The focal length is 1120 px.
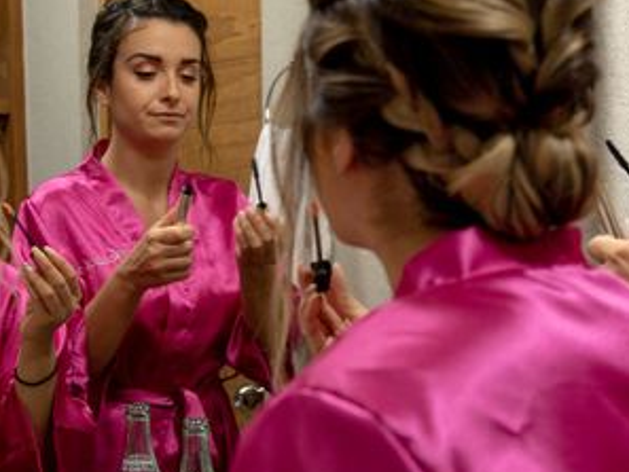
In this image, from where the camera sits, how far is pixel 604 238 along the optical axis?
111 cm

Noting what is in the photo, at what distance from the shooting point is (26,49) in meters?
1.34

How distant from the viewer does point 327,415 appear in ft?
1.72

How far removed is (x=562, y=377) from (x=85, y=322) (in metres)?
0.89

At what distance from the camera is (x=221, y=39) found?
1.45 metres

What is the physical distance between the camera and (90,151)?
1399mm

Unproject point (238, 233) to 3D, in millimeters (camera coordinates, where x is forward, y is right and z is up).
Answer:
(1414, -96, 2)

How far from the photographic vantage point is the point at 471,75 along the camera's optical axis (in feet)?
2.10

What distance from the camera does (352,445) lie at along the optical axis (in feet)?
1.70

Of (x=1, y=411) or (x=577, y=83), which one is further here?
(x=1, y=411)

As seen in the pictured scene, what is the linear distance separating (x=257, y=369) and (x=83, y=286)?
9.5 inches

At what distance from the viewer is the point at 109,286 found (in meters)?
1.36

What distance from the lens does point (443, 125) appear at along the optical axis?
648mm

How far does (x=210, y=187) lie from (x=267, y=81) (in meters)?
0.15

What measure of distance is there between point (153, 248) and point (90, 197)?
0.10m

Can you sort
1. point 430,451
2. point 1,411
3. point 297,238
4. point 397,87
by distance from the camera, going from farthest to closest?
point 1,411 > point 297,238 > point 397,87 > point 430,451

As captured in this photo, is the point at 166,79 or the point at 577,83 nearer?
the point at 577,83

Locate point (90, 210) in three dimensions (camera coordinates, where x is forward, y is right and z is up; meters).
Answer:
(1.38, -0.28, 0.03)

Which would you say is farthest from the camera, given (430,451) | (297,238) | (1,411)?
(1,411)

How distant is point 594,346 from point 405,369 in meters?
0.11

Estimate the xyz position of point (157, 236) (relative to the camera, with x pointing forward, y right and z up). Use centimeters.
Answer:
(140, -20, 0)

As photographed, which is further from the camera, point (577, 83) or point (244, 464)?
point (577, 83)

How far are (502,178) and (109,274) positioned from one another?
82cm
